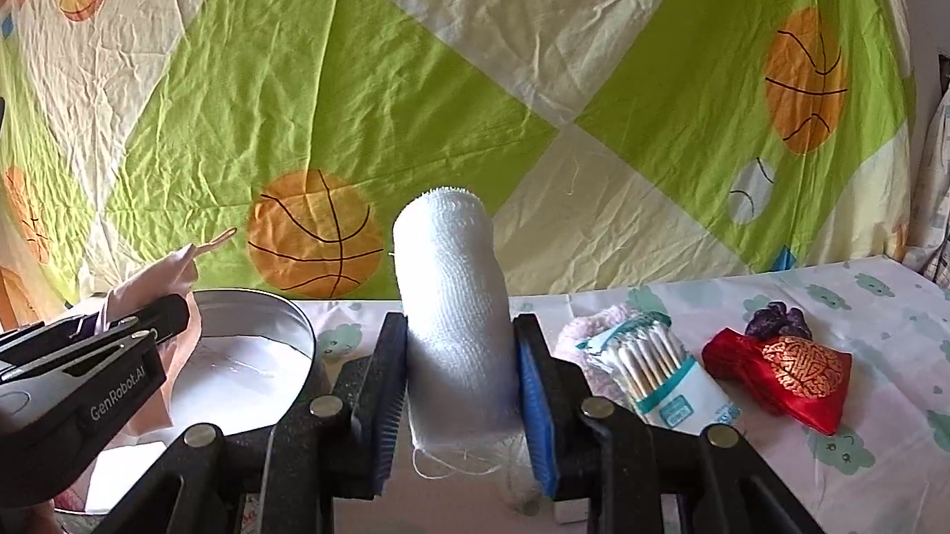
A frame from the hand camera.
1. Edge to edge, how wide is the white gauze roll at column 461, row 359 (mm)? Roughly is fine.
27mm.
